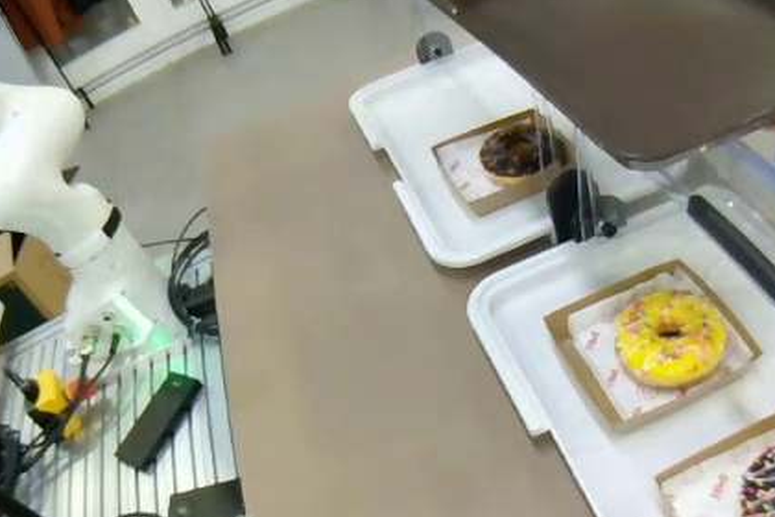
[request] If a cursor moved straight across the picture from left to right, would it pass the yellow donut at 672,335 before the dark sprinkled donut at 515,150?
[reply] no
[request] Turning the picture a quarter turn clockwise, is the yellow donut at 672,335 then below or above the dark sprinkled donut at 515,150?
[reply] below
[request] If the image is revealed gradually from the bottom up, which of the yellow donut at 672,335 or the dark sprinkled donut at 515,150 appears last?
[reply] the dark sprinkled donut
